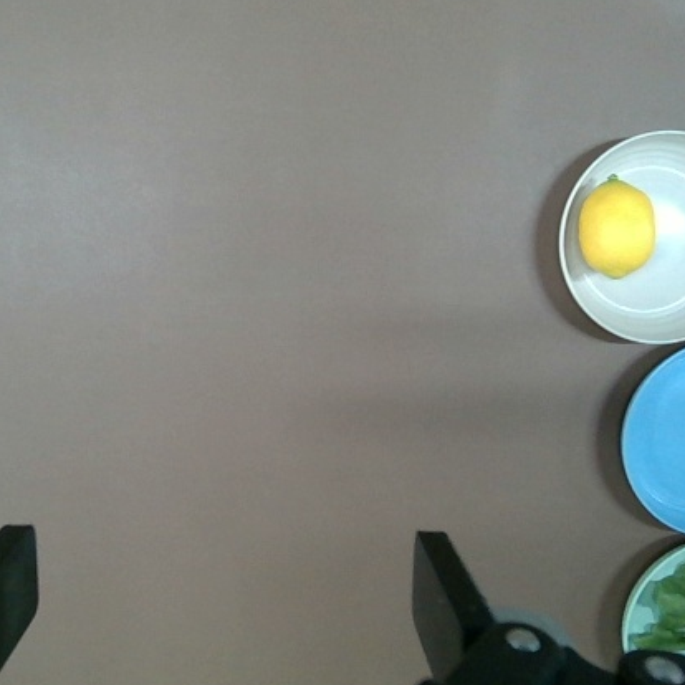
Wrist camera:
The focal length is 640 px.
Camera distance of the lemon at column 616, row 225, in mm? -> around 553 mm
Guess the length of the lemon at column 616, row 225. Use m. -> around 0.091 m
